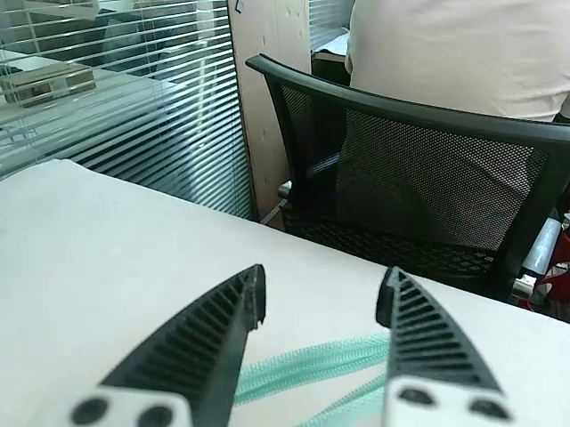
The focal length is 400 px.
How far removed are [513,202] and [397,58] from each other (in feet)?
1.074

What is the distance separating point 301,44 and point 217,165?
1.579 feet

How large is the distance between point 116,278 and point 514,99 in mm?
695

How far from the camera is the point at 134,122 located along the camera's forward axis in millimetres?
984

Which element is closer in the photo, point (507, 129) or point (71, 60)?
point (507, 129)

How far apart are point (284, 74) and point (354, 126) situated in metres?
0.140

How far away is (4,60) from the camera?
27.92 inches

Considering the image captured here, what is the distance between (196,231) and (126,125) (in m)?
0.526

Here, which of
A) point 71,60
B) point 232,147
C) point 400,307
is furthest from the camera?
point 232,147

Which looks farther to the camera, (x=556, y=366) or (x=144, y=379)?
(x=556, y=366)

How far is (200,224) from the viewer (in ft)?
1.936

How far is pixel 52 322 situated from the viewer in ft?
1.430

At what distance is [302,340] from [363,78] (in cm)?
55.8

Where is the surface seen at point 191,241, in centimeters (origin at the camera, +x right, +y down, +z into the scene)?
(-14.5, 3.8, 55.8)

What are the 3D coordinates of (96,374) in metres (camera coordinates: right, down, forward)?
(-0.190, 0.155, 0.386)

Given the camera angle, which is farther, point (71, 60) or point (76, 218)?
point (71, 60)

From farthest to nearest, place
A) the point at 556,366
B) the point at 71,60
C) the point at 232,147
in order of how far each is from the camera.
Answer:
the point at 232,147, the point at 71,60, the point at 556,366

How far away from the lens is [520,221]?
60.4 centimetres

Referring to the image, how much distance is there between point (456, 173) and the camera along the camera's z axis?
594 millimetres

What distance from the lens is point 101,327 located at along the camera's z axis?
0.432 m

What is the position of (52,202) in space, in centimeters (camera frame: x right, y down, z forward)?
(-37.9, -1.8, 62.8)

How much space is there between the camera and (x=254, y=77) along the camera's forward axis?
1.106 metres

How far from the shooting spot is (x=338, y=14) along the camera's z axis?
1692 millimetres
